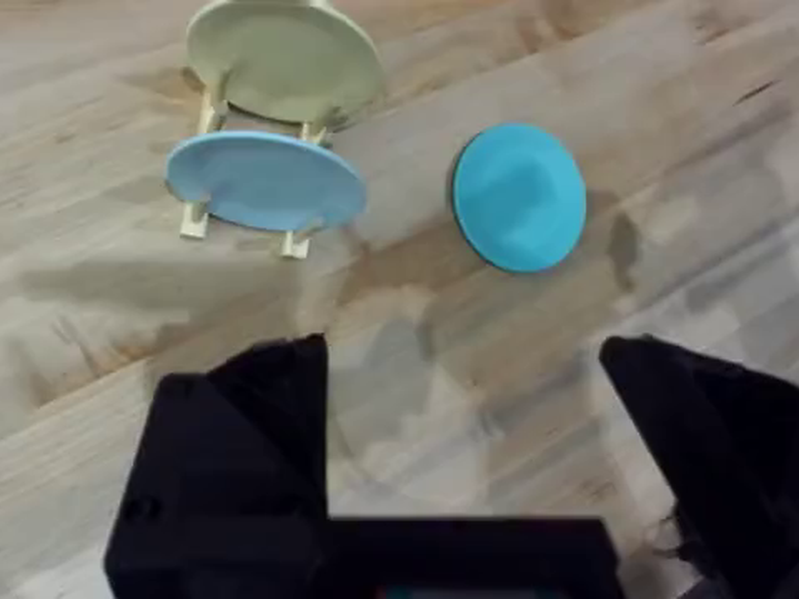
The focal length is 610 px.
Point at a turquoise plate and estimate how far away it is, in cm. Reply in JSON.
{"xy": [520, 198], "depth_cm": 46.5}
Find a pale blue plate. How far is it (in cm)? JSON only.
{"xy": [268, 180], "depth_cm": 34.3}
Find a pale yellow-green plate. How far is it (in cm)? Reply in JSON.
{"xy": [285, 59], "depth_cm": 34.8}
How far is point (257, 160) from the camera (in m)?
0.32
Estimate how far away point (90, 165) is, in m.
0.38
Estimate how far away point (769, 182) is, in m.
0.54
